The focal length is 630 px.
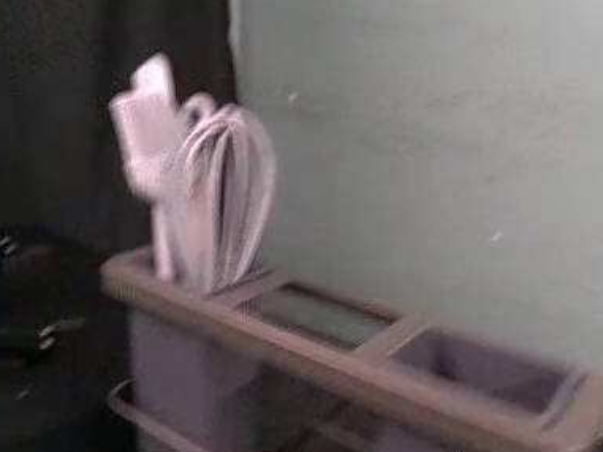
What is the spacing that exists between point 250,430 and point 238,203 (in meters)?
0.135

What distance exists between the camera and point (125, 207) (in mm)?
938

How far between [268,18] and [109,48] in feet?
0.746

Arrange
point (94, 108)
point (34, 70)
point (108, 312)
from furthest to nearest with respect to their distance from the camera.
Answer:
point (94, 108)
point (34, 70)
point (108, 312)

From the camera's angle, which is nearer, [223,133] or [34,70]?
[223,133]

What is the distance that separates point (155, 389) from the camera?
328 millimetres

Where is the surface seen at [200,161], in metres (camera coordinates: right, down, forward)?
(-0.047, -0.030, 0.291)

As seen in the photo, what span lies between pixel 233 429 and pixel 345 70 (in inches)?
24.51

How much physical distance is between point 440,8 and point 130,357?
543 mm

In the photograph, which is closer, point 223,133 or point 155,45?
point 223,133

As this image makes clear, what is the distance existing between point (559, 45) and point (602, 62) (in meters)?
0.049

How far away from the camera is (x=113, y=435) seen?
17.16 inches

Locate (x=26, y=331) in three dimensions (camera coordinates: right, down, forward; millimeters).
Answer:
(-166, 64, 369)

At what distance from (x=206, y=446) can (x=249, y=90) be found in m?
0.715

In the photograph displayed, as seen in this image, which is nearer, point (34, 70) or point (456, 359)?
point (456, 359)

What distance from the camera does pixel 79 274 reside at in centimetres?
70.3

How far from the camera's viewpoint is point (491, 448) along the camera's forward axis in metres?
0.207

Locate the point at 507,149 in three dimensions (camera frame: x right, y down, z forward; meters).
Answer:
(0.248, -0.092, 0.761)

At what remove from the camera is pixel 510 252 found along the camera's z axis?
791 millimetres

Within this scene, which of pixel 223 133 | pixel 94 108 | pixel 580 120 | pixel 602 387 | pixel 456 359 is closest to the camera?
pixel 602 387

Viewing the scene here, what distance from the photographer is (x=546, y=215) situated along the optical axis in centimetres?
75.5

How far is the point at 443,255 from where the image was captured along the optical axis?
2.765ft

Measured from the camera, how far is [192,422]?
316mm
